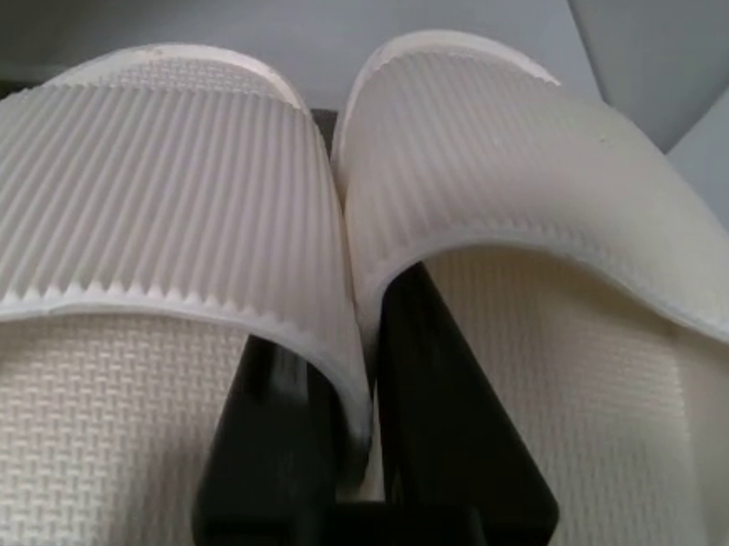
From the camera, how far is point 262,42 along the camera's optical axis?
253mm

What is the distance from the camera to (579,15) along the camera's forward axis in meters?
0.28

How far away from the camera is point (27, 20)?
0.24 meters

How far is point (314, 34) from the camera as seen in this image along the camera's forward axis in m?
0.26

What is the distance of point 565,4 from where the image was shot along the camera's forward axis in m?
0.29

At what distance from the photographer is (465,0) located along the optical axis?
290 millimetres

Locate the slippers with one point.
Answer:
(143, 220)

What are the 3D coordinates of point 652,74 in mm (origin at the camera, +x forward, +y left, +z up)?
(218, -109, 76)

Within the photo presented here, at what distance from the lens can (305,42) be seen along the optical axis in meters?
0.26

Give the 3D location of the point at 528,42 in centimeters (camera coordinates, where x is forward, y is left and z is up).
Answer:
(28.7, -8.3, 11.8)

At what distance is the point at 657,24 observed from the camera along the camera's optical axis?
0.702 feet
